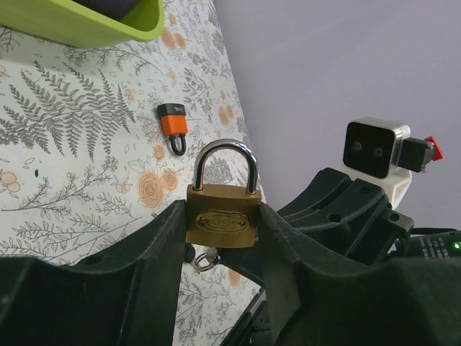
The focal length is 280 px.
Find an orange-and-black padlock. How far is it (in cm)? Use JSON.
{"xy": [171, 113], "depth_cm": 38.4}
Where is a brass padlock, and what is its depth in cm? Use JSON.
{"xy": [221, 212], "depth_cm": 13.9}
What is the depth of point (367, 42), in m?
0.578
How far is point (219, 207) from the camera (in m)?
0.138
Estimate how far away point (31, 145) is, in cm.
23.3
